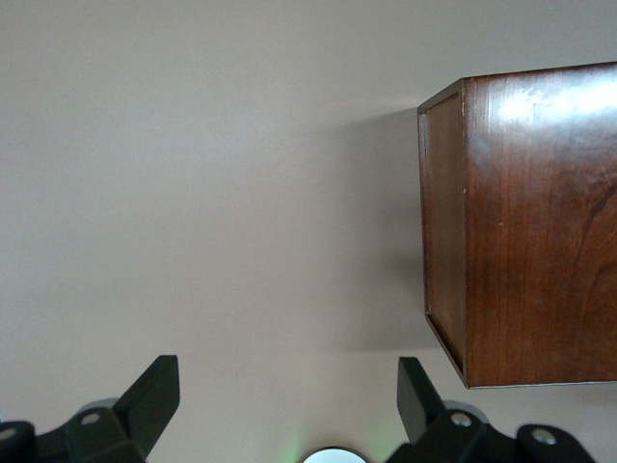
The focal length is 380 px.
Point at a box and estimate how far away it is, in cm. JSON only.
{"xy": [541, 223], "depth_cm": 38.9}
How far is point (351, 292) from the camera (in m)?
0.636
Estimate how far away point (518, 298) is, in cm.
40.6
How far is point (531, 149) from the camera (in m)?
0.376
